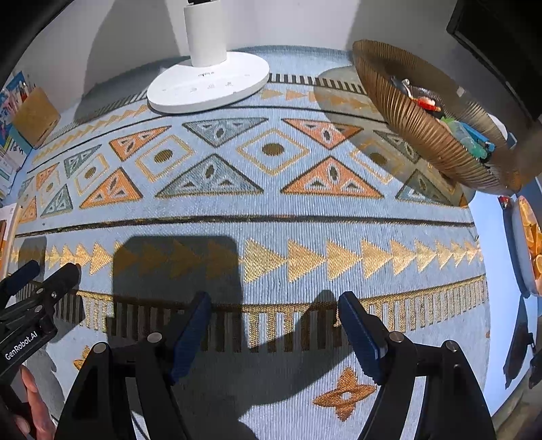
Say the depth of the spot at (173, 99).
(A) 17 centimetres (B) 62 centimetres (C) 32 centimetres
A

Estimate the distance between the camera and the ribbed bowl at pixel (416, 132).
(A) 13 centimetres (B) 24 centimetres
A

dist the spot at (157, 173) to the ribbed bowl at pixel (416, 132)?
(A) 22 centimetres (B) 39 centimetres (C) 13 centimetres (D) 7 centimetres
A

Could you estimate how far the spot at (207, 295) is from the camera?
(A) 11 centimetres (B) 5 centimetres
A

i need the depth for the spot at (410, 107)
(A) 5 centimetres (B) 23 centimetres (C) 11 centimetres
C

